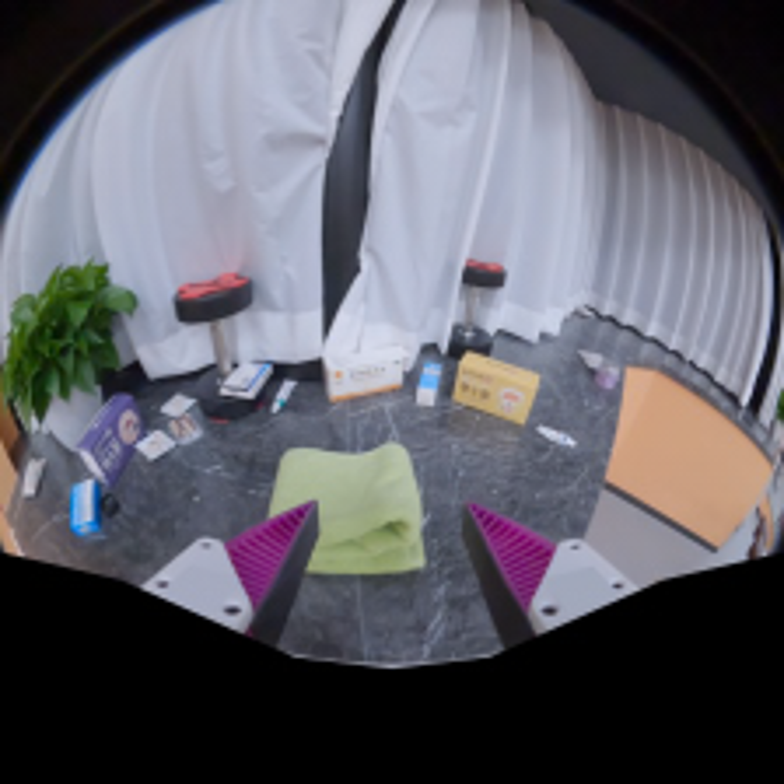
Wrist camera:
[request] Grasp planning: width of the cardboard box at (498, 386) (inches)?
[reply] Roughly 4.4 in
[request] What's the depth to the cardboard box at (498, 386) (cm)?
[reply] Roughly 60.2 cm
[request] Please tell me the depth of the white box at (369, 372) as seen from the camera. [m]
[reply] Roughly 0.642 m
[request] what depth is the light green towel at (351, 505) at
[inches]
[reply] Roughly 14.5 in
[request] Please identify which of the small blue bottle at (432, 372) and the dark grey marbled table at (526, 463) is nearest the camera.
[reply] The dark grey marbled table
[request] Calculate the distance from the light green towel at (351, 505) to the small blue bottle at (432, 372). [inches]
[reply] Roughly 15.5 in
